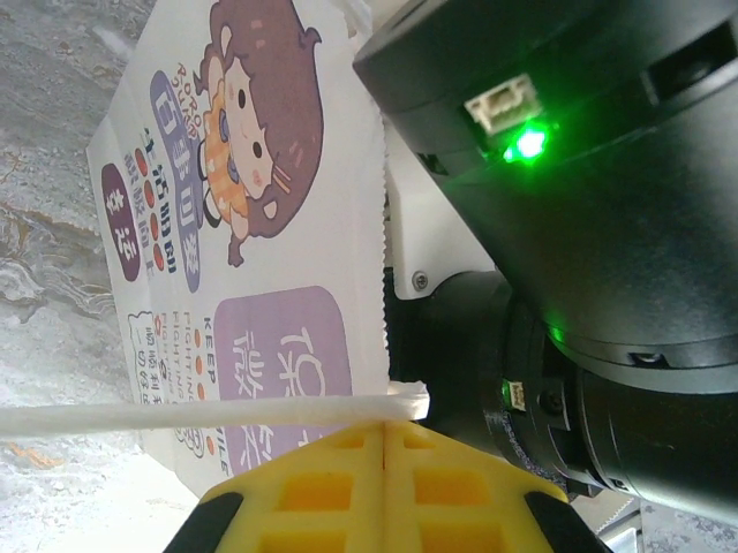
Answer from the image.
Query: the depth at the point at 347,364? Tell me briefly.
Result: Roughly 4.2 inches.
Query: the camera and the point at 524,398 more than 2 inches apart? Yes or no?
Result: yes
Query: The point at 364,419 or the point at 428,357: which one is farther away from the camera? Tell me briefly.
Result: The point at 428,357 sits farther back.
Query: Could you figure out which of the point at 114,40 and the point at 480,328 is farther away? Tell me briefly.
Result: Farther: the point at 114,40
Query: Report the depth value at the point at 604,484. Tell me briefly.
Result: I'd say 4.1 inches.
